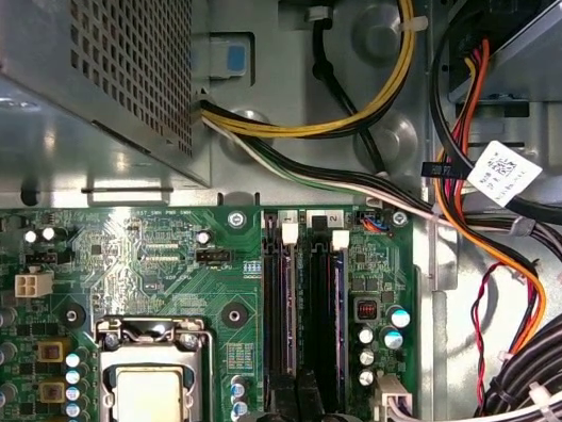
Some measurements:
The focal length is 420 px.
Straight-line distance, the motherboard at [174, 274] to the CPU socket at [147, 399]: 0.056 meters.
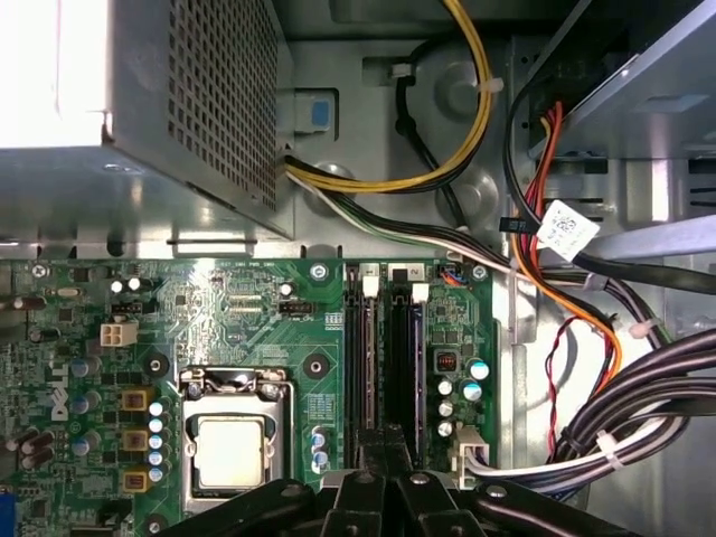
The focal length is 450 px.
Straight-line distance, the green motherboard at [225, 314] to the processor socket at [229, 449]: 0.060 meters.
